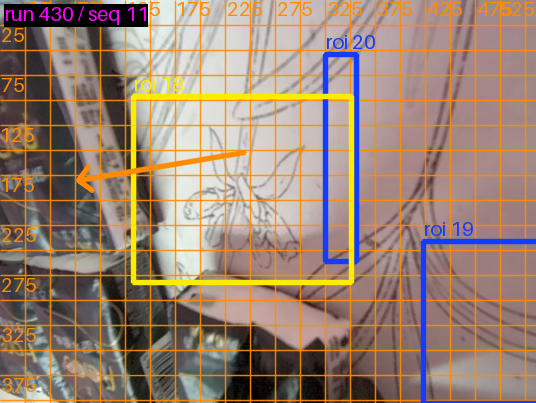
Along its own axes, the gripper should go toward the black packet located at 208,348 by 2.4 centimeters to the left and 1.5 centimeters up.
